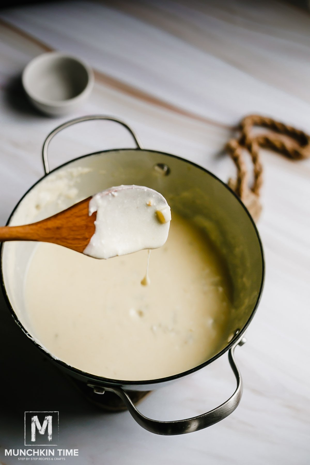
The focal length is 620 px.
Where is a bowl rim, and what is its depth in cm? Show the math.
Location: (52, 58)
Endpoints: (21, 76), (94, 82)
Size in pixels = √((94 − 21)² + (82 − 76)²) = 73 px
Real size ≈ 8.7 cm
Depth = focal length × real size / size in pixels = 620 × 8.7 / 73 = 73.9 cm
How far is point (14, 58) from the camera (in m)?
0.782
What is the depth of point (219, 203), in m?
0.661
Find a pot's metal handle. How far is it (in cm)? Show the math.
Location: (187, 422)
Endpoints: (134, 418), (241, 394)
Size in pixels = √((241 − 134)² + (418 − 394)²) = 110 px
Real size ≈ 9.0 cm
Depth = focal length × real size / size in pixels = 620 × 9.0 / 110 = 50.7 cm
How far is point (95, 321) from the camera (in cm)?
63.2
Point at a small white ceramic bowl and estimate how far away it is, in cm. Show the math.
Location: (57, 83)
Endpoints: (22, 80), (92, 86)
Size in pixels = √((92 − 22)² + (86 − 80)²) = 70 px
Real size ≈ 8.7 cm
Depth = focal length × real size / size in pixels = 620 × 8.7 / 70 = 77.1 cm
